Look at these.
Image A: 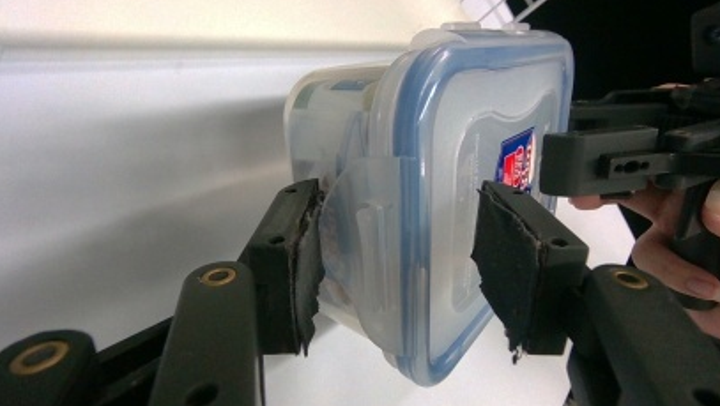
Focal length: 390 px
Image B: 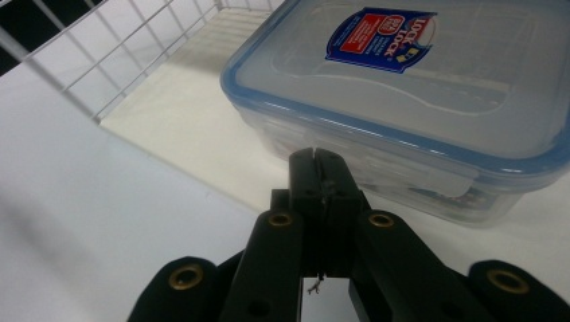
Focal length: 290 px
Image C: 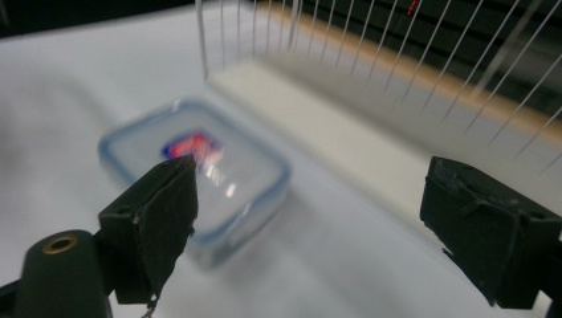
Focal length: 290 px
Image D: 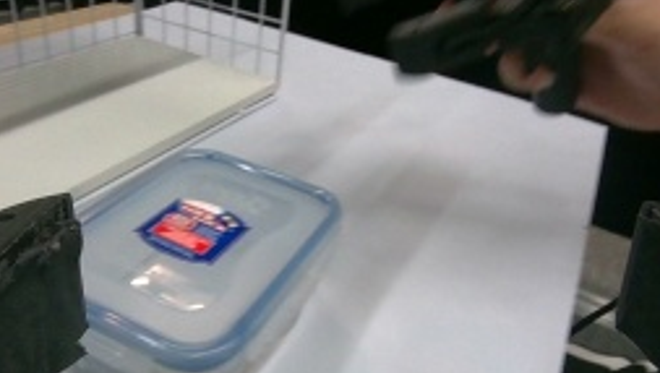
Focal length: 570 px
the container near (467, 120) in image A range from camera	4 inches
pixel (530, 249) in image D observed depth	14 inches
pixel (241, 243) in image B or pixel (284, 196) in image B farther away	Pixel (241, 243) in image B
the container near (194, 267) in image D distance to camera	8 inches
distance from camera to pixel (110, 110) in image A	6 inches
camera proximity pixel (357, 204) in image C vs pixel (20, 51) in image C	Pixel (357, 204) in image C
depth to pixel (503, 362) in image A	9 inches
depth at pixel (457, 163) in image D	17 inches
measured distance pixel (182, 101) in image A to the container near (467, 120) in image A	5 inches
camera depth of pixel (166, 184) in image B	7 inches
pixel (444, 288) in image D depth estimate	12 inches
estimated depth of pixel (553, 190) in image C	10 inches
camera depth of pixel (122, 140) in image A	5 inches
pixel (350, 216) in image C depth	9 inches
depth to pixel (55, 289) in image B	6 inches
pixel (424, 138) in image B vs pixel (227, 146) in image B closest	Pixel (424, 138) in image B
